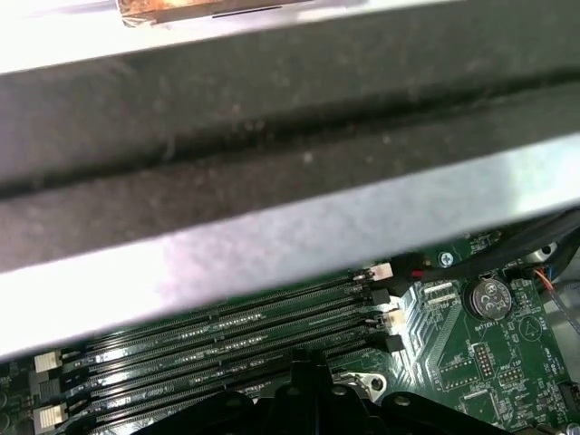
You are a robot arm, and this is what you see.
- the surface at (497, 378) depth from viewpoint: 17 cm
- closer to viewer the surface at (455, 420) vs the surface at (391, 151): The surface at (391, 151)
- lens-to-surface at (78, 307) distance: 2 cm
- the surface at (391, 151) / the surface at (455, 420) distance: 8 cm
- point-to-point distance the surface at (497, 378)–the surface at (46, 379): 20 cm
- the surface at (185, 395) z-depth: 16 cm
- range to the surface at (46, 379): 14 cm
